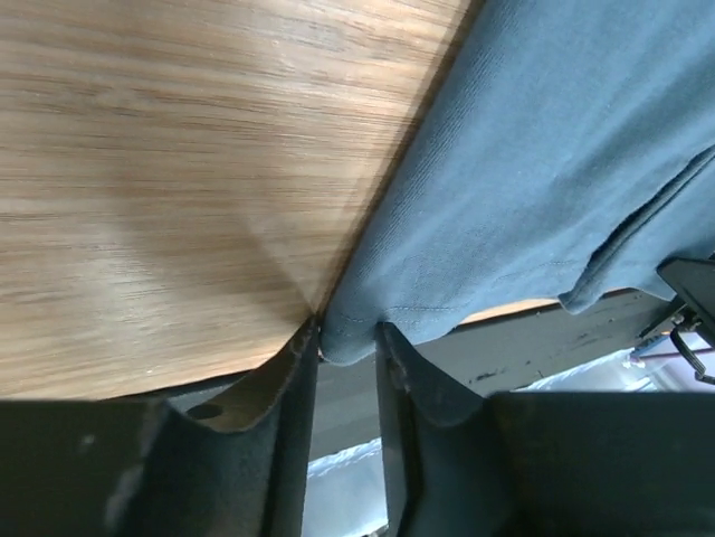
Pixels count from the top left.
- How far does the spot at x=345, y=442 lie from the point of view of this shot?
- About 0.255 m from the camera.
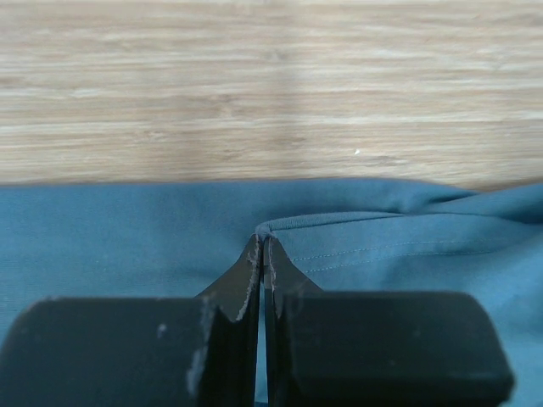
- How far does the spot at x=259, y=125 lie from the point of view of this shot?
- About 0.171 m from the camera.
